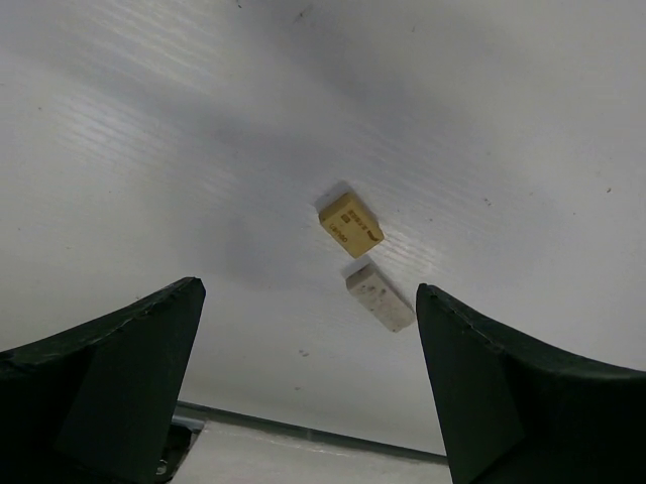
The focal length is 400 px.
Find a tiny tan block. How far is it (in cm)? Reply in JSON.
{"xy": [346, 219], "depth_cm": 21.5}
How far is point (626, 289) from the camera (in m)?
0.289
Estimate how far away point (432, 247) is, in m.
0.246
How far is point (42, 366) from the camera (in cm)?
6.8
